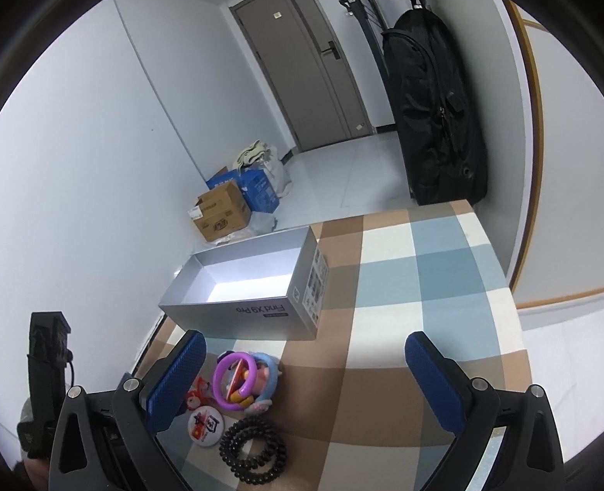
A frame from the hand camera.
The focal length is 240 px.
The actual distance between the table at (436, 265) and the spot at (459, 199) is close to 26.8 centimeters.
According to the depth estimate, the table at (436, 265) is 21.1 centimeters from the camera.
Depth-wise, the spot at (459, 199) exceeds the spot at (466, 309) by 22.5 centimeters.
